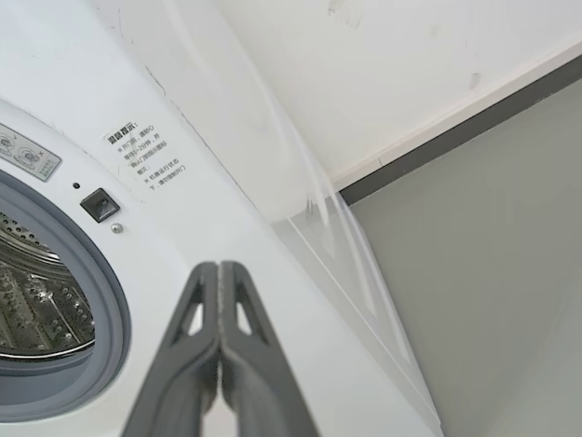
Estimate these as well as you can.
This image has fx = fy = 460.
Input: Does the camera see pixel (252, 128) from a shorter distance than pixel (196, 167)?
Output: No
Input: what's the gap in depth from pixel (247, 87) to pixel (330, 16)
Output: Approx. 0.248 m
Input: camera to pixel (562, 61) distance pls
Output: Approx. 0.886 m
Input: How far is pixel (58, 320) from me, looking through this camera?
Output: Approx. 0.723 m
Input: Distance of pixel (290, 144) from camera < 0.4 m?
Output: No
Input: Could you work out the distance between pixel (562, 61) and pixel (330, 16)?
Output: Approx. 0.414 m
